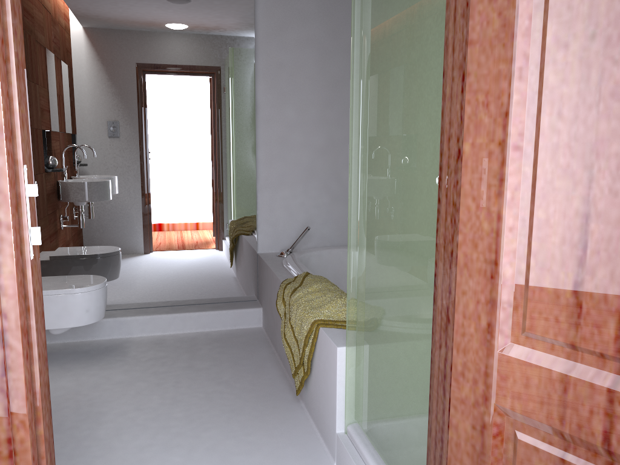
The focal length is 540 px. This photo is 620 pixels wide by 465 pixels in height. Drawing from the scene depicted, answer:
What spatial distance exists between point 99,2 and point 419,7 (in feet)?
8.02

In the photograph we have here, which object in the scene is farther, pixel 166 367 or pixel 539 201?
pixel 166 367

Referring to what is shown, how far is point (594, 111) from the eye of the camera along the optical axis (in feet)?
2.37

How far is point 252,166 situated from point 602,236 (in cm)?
288

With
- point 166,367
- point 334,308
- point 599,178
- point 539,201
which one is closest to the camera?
point 599,178

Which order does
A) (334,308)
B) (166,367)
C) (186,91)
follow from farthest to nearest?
(186,91)
(166,367)
(334,308)

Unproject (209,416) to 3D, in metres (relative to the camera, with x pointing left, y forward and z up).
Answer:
(0.44, 2.32, -0.80)

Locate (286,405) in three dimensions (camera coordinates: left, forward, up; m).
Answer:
(0.11, 2.43, -0.78)

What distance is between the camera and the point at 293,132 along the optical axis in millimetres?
3531

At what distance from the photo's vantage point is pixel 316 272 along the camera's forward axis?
349 centimetres

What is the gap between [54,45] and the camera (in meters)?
3.08

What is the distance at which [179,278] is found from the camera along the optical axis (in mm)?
3467

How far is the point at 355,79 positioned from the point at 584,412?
126 centimetres

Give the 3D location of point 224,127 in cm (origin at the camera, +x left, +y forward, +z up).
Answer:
(54, 339, 66)

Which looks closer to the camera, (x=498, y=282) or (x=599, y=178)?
(x=599, y=178)

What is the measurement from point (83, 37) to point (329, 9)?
4.95ft

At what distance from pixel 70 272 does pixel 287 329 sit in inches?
63.4

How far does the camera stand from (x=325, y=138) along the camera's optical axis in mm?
3592

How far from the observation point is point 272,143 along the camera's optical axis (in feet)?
11.5

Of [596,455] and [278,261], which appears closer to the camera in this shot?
[596,455]

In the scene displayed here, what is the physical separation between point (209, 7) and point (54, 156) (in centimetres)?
129

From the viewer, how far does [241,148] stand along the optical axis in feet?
11.3

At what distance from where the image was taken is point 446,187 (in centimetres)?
98
